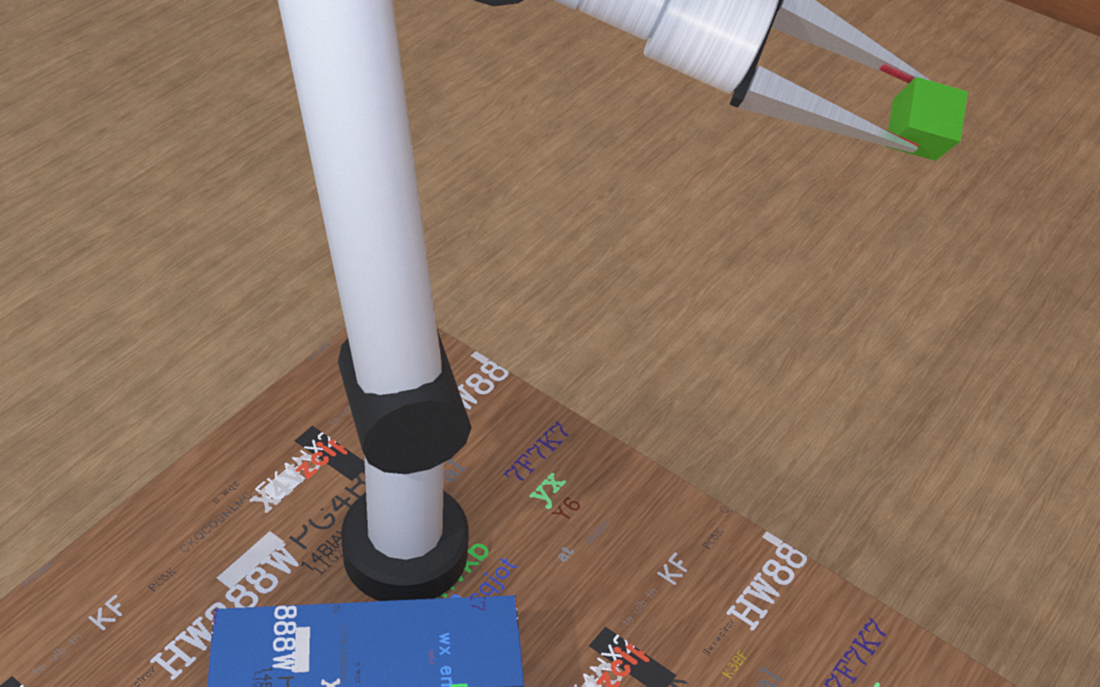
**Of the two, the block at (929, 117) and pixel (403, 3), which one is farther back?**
The farther one is pixel (403, 3).

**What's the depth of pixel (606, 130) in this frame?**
About 2.47 m from the camera.

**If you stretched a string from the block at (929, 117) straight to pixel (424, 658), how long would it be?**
Around 0.48 m.

